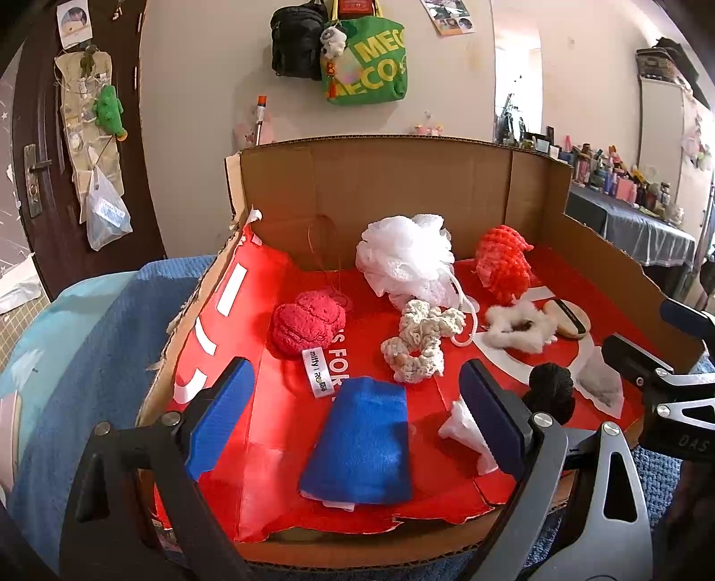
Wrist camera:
what is distance of the white tag located at x=318, y=371 to the camera
1. 6.5 inches 2. 27.2 inches 3. 13.3 inches 4. 55.7 inches
1
Determine the distance from the folded blue cloth located at x=359, y=447 to pixel x=378, y=403.
1. 1.2 inches 2. 2.3 inches 3. 0.6 inches 4. 0.3 inches
1
Distance from camera: which is greater, the folded blue cloth located at x=359, y=447 or pixel x=378, y=403?
1. pixel x=378, y=403 2. the folded blue cloth located at x=359, y=447
1
Depth ordering question: pixel x=283, y=172 in front of the red knitted ball located at x=308, y=324 relative to the camera?
1. Yes 2. No
2
